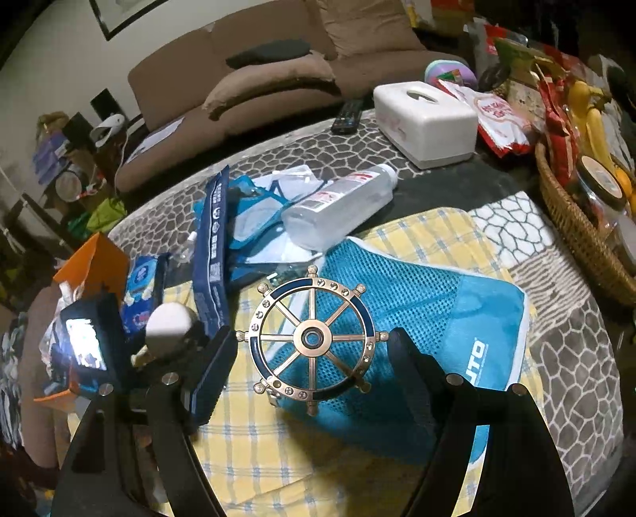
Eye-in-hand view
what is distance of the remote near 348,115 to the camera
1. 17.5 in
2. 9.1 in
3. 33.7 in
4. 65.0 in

1.

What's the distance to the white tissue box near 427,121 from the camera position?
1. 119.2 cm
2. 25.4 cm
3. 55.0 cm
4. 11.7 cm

2.

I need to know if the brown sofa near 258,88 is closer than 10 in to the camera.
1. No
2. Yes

1.

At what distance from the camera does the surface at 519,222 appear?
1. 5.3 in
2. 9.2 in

2.

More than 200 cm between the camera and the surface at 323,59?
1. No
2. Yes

1.

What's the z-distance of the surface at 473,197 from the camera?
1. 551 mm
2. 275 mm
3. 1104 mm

2.

